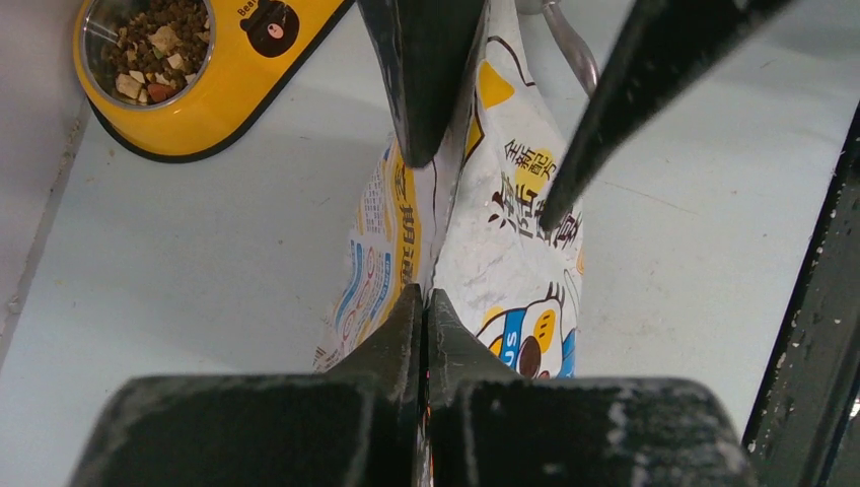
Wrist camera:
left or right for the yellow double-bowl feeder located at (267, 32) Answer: left
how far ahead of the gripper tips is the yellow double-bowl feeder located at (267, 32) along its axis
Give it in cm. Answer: 32.6 cm
